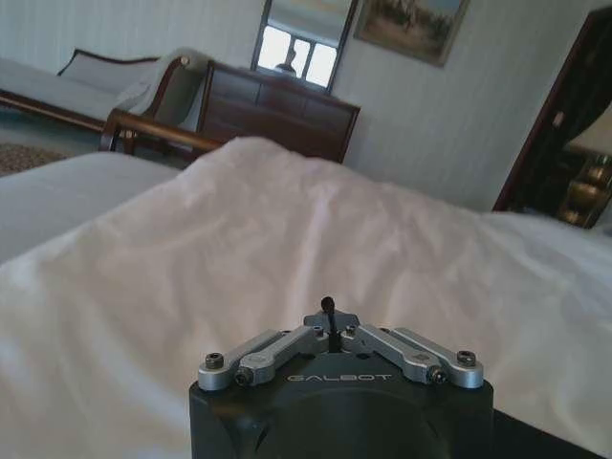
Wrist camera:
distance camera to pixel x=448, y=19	120 in.
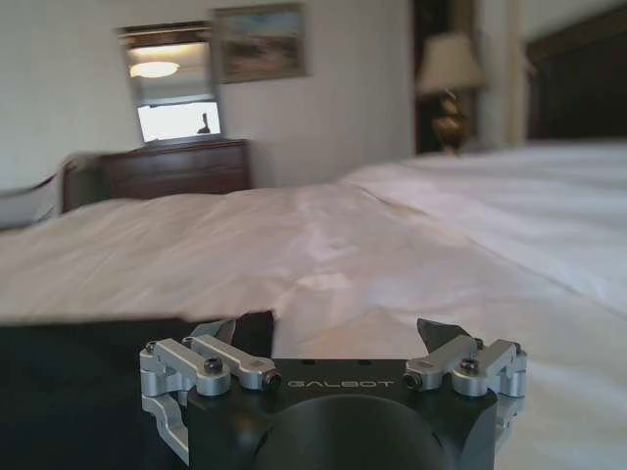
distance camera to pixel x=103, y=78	131 in.
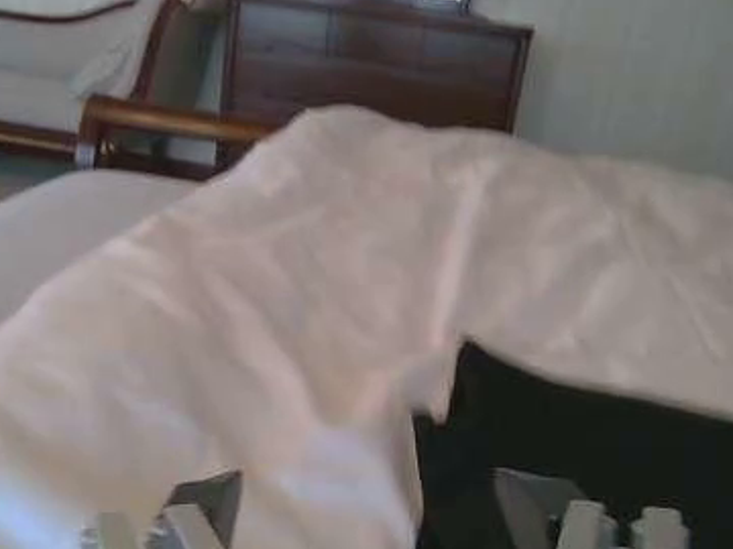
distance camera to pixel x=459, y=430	16 in.
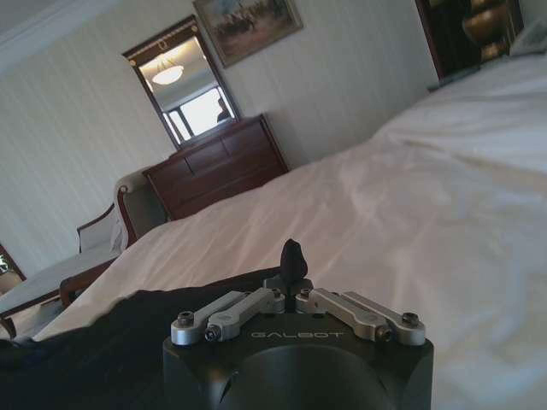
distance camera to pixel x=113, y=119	129 in.
